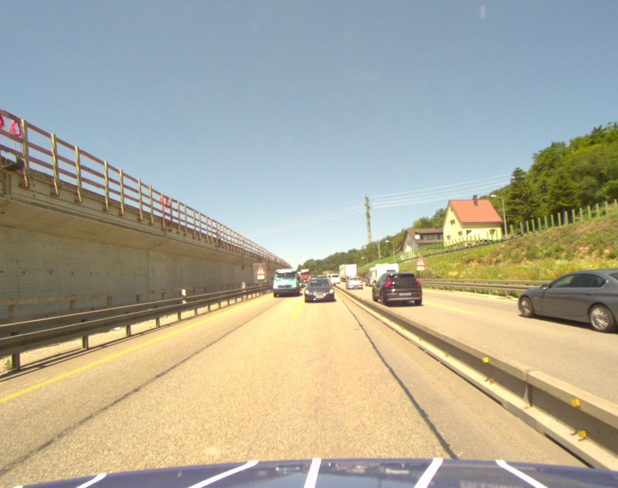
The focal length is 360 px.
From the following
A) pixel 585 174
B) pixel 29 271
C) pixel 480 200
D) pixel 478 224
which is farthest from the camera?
pixel 480 200

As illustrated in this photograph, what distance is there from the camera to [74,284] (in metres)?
13.8

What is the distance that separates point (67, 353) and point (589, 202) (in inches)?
2694

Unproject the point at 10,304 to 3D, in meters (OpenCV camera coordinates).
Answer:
(-7.57, 1.57, 9.17)

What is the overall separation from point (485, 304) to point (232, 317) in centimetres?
1161

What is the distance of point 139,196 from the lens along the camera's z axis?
17.1 metres

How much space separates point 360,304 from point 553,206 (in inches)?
2034

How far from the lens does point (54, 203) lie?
1183cm

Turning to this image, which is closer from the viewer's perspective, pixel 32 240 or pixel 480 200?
pixel 32 240

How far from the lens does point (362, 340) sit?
8829 millimetres

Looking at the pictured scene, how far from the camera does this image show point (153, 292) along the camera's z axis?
1984 centimetres

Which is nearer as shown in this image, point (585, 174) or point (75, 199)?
point (75, 199)

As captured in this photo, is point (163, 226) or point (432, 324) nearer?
point (432, 324)

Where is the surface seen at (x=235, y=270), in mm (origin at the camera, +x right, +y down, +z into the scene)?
(-8080, 3054, 39620)

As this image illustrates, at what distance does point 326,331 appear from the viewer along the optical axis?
10513 millimetres

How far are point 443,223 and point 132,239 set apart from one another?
66.3m

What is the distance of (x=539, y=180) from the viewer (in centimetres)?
6613

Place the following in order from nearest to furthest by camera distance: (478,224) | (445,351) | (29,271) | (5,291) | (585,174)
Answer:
1. (445,351)
2. (5,291)
3. (29,271)
4. (585,174)
5. (478,224)

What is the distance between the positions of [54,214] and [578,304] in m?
15.3

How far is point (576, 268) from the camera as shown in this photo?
1892 cm

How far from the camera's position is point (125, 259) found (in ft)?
57.5

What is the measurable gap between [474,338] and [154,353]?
25.2 ft

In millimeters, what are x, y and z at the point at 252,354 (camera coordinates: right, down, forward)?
(-1250, 2454, 7710)
